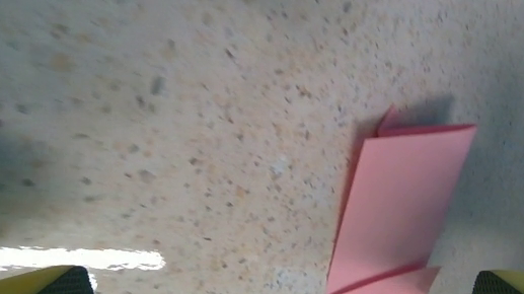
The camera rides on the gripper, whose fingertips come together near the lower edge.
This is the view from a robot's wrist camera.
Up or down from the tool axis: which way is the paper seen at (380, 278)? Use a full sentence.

To aim directly at the paper seen at (380, 278), the end effector must shift, in its own frame, down.

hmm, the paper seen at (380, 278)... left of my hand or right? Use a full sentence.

To line up with the paper seen at (380, 278), the gripper must shift right.

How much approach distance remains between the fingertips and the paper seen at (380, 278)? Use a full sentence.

The gripper's remaining advance to be level with the paper seen at (380, 278) is 0.121 m.

